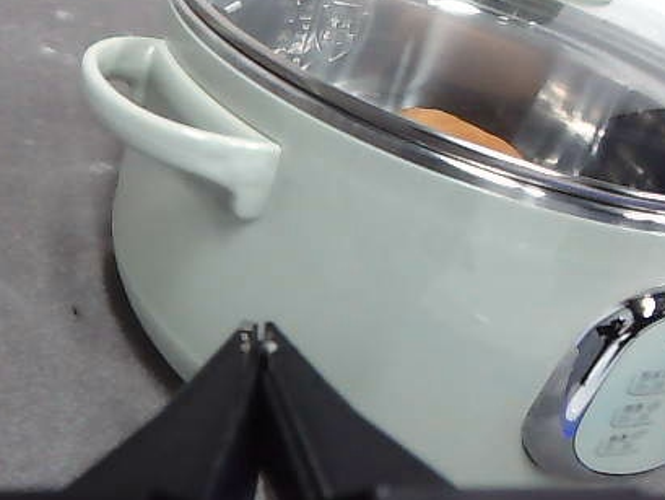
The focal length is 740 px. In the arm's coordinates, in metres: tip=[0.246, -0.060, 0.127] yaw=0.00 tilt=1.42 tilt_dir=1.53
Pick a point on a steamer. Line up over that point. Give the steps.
Steamer: at (376, 279)
Where the gripper would land: below the picture
Error right in the picture ≈ 0.039 m
Error up in the picture ≈ 0.061 m
Picture right, in the arm's axes = (cos(yaw), sin(yaw)) = (cos(0.00), sin(0.00)) = (1.000, 0.000)
Picture up, in the arm's axes = (-sin(yaw), cos(yaw)) = (0.000, 1.000)
Move = error right · picture right + error up · picture up = 0.039 · (1.000, 0.000) + 0.061 · (0.000, 1.000) = (0.039, 0.061) m
Goal = tip + move = (0.246, -0.060) + (0.039, 0.061) = (0.285, 0.001) m
Distance to move = √(0.039² + 0.061²) = 0.072 m
Lined up before moving (within 0.02 m)? 0.072 ≥ 0.02, so no
